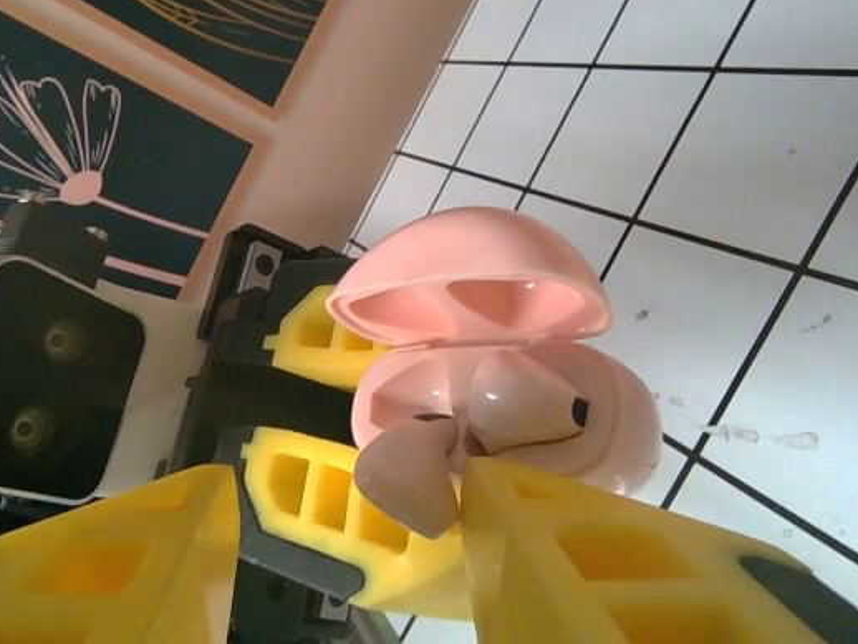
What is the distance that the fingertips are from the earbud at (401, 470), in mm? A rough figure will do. 10 millimetres.
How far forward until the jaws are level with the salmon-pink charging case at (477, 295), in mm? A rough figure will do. 20 millimetres.
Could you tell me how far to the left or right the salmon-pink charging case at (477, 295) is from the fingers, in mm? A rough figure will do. Right 20 millimetres.
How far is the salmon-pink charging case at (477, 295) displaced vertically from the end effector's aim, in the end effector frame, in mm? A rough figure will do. Up 21 millimetres.
